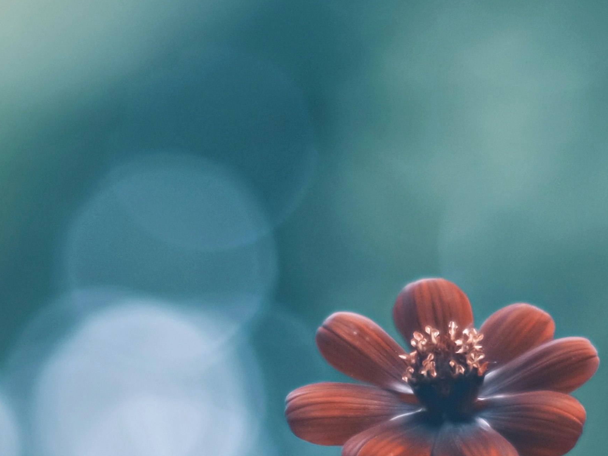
> How far should the jaws open to grab the flower petal near (x=338, y=411)? Use inches.
It's about 0.3in across.
> how long is the flower petal near (x=338, y=411) actually, not in the image
Use inches.
0.6in.
> I need the actual distance from the flower petal near (x=338, y=411) to the red flower near (x=445, y=389), not the on-screen one. Use inches.
That's roughly 0.5in.
